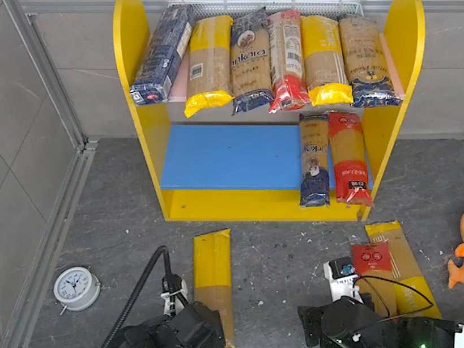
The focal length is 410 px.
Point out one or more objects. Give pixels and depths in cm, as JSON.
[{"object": "blue gold spaghetti bag", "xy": [315, 192], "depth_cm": 88.1}, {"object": "dark blue spaghetti box", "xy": [165, 44], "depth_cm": 75.4}, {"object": "blue bottom spaghetti bag", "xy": [371, 77], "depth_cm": 71.1}]
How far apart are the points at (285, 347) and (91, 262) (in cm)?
49.2
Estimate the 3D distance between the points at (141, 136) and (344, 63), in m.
0.413
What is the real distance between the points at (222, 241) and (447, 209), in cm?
59.2
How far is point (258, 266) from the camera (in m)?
0.969
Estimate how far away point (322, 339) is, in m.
0.663
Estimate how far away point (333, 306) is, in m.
0.590
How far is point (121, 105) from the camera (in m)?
0.747
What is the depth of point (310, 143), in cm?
98.2
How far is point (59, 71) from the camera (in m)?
1.092
